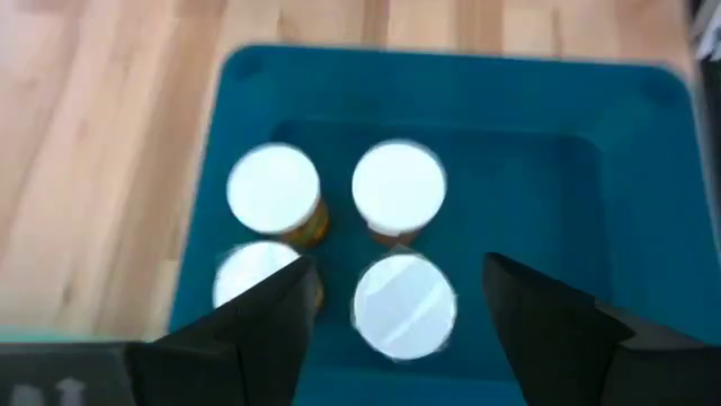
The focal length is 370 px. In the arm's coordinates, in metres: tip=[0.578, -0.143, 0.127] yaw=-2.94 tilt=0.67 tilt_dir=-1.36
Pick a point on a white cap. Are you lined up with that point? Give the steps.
White cap: pixel (403, 299)
Spot straight below the gripper: (388, 290)
Gap right in the picture ~ 0.006 m
Gap up in the picture ~ -0.003 m
Picture right, in the arm's axes = (cos(yaw), sin(yaw)) = (cos(-2.94), sin(-2.94)) = (-0.980, -0.200)
Picture up, in the arm's axes = (-sin(yaw), cos(yaw)) = (0.200, -0.980)
Move = gap right * picture right + gap up * picture up = 0.006 * (-0.980, -0.200) + (-0.003) * (0.200, -0.980) = (-0.006, 0.002) m
New position = tip + move = (0.578, -0.143) + (-0.006, 0.002) = (0.572, -0.141) m
Distance to move = sqrt((-0.006)**2 + 0.002**2) = 0.006 m
Lined up (within 0.02 m)? 0.006 < 0.02, so yes
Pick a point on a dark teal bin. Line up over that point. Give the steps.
Dark teal bin: pixel (559, 137)
Spot straight below the gripper: (388, 290)
Gap right in the picture ~ 0.127 m
Gap up in the picture ~ 0.112 m
Picture right, in the arm's axes = (cos(yaw), sin(yaw)) = (cos(-2.94), sin(-2.94)) = (-0.980, -0.200)
Picture up, in the arm's axes = (-sin(yaw), cos(yaw)) = (0.200, -0.980)
Move = gap right * picture right + gap up * picture up = 0.127 * (-0.980, -0.200) + 0.112 * (0.200, -0.980) = (-0.102, -0.135) m
New position = tip + move = (0.578, -0.143) + (-0.102, -0.135) = (0.476, -0.278) m
Distance to move = sqrt((-0.102)**2 + (-0.135)**2) = 0.169 m
Already lined up (within 0.02 m)? 0.169 >= 0.02, so no
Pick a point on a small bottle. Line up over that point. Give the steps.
Small bottle: pixel (399, 175)
Spot straight below the gripper: (388, 290)
Gap right in the picture ~ 0.006 m
Gap up in the picture ~ 0.055 m
Picture right, in the arm's axes = (cos(yaw), sin(yaw)) = (cos(-2.94), sin(-2.94)) = (-0.980, -0.200)
Picture up, in the arm's axes = (-sin(yaw), cos(yaw)) = (0.200, -0.980)
Move = gap right * picture right + gap up * picture up = 0.006 * (-0.980, -0.200) + 0.055 * (0.200, -0.980) = (0.005, -0.055) m
New position = tip + move = (0.578, -0.143) + (0.005, -0.055) = (0.583, -0.198) m
Distance to move = sqrt(0.005**2 + (-0.055)**2) = 0.055 m
Already lined up (within 0.02 m)? 0.055 >= 0.02, so no
